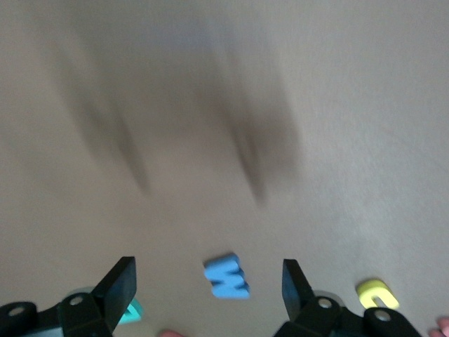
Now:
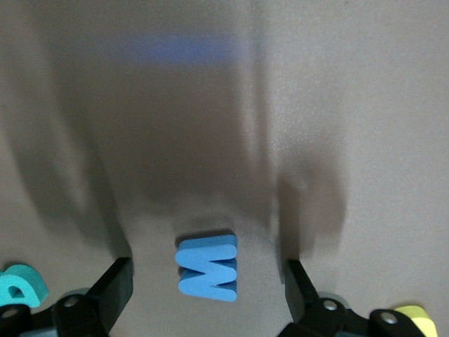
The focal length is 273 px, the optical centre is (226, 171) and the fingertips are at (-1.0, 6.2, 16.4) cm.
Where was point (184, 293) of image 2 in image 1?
[219, 298]
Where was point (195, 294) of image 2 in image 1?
[224, 297]
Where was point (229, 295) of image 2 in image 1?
[244, 295]
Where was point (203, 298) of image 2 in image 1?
[229, 299]
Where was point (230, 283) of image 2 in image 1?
[242, 286]
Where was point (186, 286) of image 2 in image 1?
[217, 293]
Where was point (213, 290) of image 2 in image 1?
[233, 292]
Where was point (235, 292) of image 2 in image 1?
[248, 292]
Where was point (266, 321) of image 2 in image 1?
[276, 309]
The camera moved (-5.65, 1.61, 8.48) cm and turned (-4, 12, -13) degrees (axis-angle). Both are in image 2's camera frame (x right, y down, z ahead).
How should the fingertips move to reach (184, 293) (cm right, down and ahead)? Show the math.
Same point in image 1: (219, 298)
Lens distortion: small
With the camera's turn undone = (219, 298) rotated by (4, -12, 13) degrees = (135, 269)
Shift in x = 135 - 184 = -49 px
Pixels from centre = 135 - 226 = -91 px
Depth = (focal length × move right - pixels from centre × move ahead) / shift = (273 × (-5.65) - (-91) × 8.48) / (-49) = (-1542.45 - (-771.68)) / (-49) = -770.77 / (-49) = 15.7 cm
Right of the camera = (x - centre x) × depth / focal length = (184 - 226) × 15.7 / 273 = -2.4 cm
Down from the camera = (y - centre y) × depth / focal length = (293 - 171) × 15.7 / 273 = 7.0 cm
Offset = (right, down, depth) - fingertips = (-2.4, 7.0, 15.7) - (-1.0, 6.2, 16.4) = (-1.4, 0.8, -0.7) cm
Between the fingers? yes
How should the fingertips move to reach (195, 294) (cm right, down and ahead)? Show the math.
Same point in image 1: (224, 297)
Lens distortion: small
With the camera's turn undone = (224, 297) rotated by (4, -12, 13) degrees = (141, 268)
Shift in x = 141 - 195 = -54 px
Pixels from centre = 141 - 226 = -85 px
Depth = (focal length × move right - pixels from centre × move ahead) / shift = (273 × (-5.65) - (-85) × 8.48) / (-54) = (-1542.45 - (-720.8)) / (-54) = -821.65 / (-54) = 15.2 cm
Right of the camera = (x - centre x) × depth / focal length = (195 - 226) × 15.2 / 273 = -1.7 cm
Down from the camera = (y - centre y) × depth / focal length = (294 - 171) × 15.2 / 273 = 6.8 cm
Offset = (right, down, depth) - fingertips = (-1.7, 6.8, 15.2) - (-1.0, 6.2, 16.4) = (-0.7, 0.6, -1.2) cm
Between the fingers? yes
